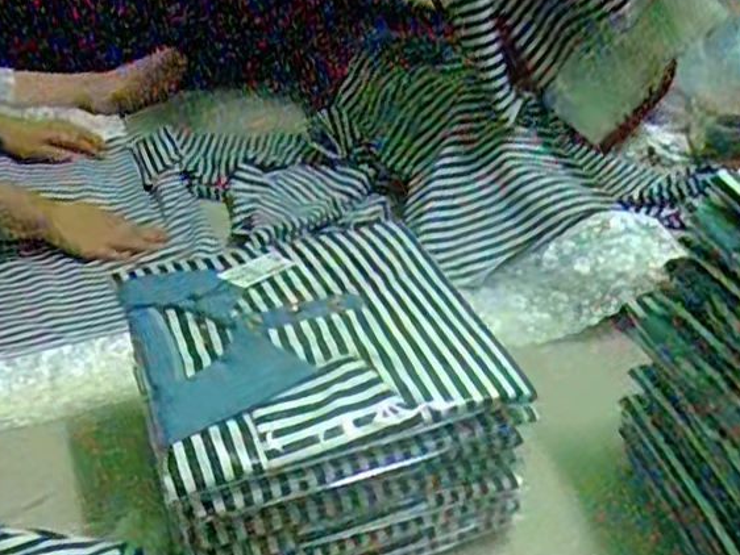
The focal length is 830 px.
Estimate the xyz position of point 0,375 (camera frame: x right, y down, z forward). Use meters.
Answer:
(-0.387, 0.103, 0.850)

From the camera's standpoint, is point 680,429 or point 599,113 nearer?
point 680,429

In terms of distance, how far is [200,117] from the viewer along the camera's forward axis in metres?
1.26

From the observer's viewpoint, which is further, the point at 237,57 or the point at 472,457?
the point at 237,57

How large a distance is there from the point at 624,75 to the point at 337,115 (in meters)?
0.40

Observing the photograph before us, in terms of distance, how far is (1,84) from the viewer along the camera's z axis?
120.9 cm

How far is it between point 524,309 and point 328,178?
35.2 cm

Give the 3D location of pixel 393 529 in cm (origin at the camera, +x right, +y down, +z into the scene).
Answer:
(1.8, 20.2, 66.4)

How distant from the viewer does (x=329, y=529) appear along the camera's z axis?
0.64 metres

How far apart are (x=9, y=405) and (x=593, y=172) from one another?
32.15 inches

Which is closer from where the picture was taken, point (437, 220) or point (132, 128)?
point (437, 220)

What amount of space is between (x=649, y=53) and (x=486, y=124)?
0.22 m

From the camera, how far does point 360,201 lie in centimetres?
114.7

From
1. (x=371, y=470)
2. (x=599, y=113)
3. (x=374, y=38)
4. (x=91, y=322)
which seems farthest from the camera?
(x=374, y=38)

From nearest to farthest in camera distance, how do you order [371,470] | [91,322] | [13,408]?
[371,470] < [13,408] < [91,322]

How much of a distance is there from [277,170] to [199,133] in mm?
140

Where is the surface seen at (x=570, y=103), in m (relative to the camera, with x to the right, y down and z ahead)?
(0.261, -0.227, 1.099)

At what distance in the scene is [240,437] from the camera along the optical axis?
56.1 centimetres

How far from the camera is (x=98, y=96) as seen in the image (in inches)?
51.97

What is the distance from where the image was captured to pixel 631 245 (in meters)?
0.97

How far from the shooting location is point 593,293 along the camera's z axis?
96.3 centimetres

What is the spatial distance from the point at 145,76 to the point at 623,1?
71.7 cm

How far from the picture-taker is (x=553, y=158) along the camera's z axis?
1.14 m
